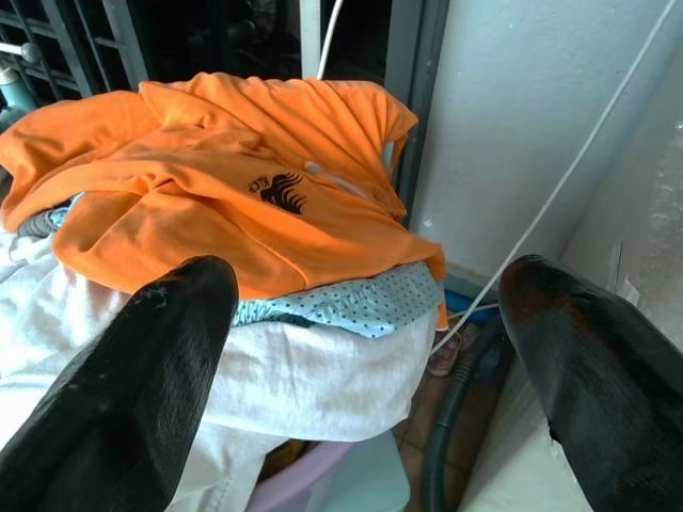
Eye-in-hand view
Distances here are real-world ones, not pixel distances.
The estimated distance from the spot at pixel [553, 355] to the spot at pixel [636, 440] is 2 centimeters.
The range from the camera to the spot at pixel [544, 361] is 9 centimeters.
Taking depth into account, the spot at pixel [211, 420] and the spot at pixel [544, 361] are 14 centimeters apart.
Depth-wise, the spot at pixel [615, 42] exceeds the spot at pixel [636, 440] by 57 centimeters.
distance from the spot at pixel [615, 42] to the spot at pixel [596, 77] is roughly 5 centimeters
